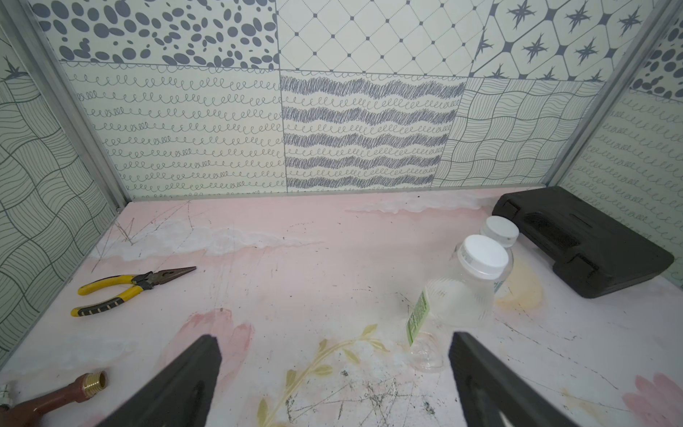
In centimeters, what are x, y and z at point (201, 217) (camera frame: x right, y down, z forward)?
(-31.0, 0.7, 53.1)

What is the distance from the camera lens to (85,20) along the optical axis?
384mm

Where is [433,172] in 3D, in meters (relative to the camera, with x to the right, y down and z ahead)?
(0.258, -0.109, 0.694)

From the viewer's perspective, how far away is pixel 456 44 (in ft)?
1.659

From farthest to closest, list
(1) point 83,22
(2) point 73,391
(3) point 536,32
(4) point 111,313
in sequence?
(3) point 536,32
(1) point 83,22
(4) point 111,313
(2) point 73,391

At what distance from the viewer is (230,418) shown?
287mm

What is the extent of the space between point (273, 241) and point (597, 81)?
0.863 meters

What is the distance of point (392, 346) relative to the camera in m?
0.365

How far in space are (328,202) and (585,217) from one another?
554 millimetres

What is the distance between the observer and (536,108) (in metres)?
0.630

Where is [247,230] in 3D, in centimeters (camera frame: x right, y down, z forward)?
(-20.0, 3.4, 51.1)

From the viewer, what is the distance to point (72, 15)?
14.85 inches

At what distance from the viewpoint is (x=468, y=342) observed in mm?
87

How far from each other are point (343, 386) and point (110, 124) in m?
0.631

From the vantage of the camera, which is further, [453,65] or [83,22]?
[453,65]

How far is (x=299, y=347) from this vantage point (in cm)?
35.2

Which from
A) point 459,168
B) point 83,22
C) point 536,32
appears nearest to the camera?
point 83,22

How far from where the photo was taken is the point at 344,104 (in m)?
0.537

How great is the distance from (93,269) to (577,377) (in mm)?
775

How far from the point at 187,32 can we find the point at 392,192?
1.816 ft

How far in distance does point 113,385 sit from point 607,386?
0.654 m

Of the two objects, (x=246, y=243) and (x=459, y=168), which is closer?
(x=246, y=243)
